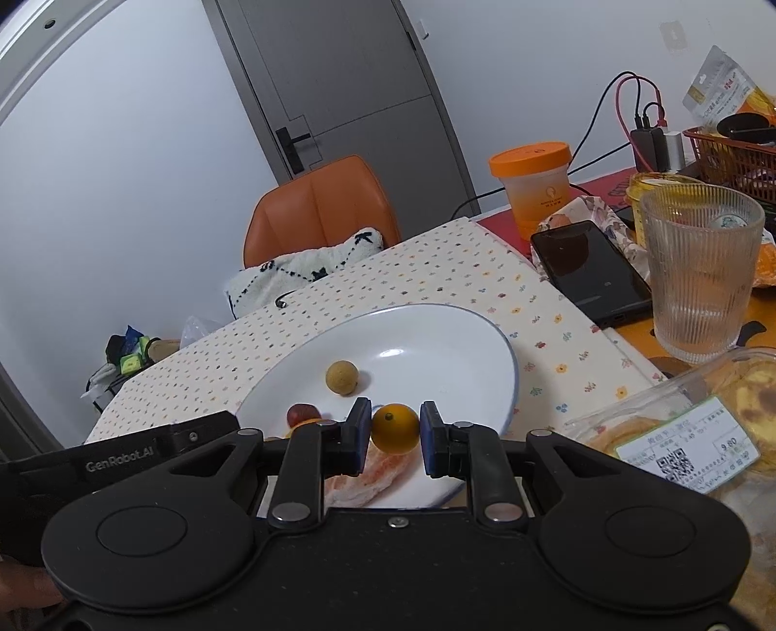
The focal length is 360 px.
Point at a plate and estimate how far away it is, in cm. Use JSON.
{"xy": [437, 311], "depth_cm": 28.0}
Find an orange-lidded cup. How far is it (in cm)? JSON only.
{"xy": [534, 185], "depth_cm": 37.3}
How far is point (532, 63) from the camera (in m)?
0.811
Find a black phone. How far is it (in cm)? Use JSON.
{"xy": [587, 272], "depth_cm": 28.7}
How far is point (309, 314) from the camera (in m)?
0.476
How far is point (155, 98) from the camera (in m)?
1.240
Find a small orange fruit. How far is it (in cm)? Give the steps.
Position in the image: (396, 428)
Edge pixels: (395, 403), (395, 455)
Span in the image = 455 - 403 = 52 px
Actual span: about 1.9 cm
Depth = focal length * actual span / span in the image = 360 * 1.9 / 52 = 13.2 cm
